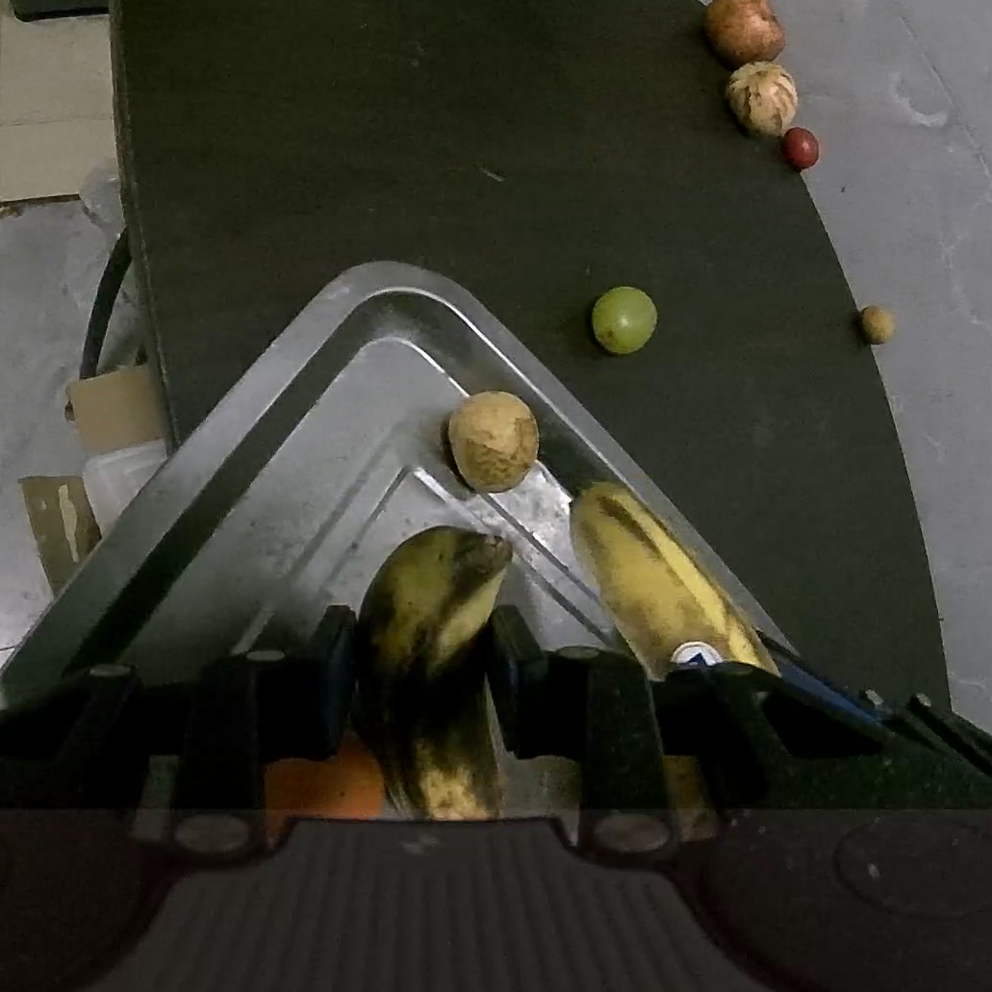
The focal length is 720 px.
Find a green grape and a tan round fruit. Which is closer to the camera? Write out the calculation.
Green grape: at (623, 318), depth ≈ 26.2 cm
Tan round fruit: at (492, 439), depth ≈ 20.7 cm
Compare the depths: 20.7 < 26.2
Answer: tan round fruit
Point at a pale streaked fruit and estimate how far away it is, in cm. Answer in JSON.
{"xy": [761, 95], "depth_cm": 39.2}
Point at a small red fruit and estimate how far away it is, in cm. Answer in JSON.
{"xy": [800, 148], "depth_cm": 44.7}
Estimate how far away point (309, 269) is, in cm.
21.6
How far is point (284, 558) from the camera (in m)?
0.189
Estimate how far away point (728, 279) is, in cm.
35.2
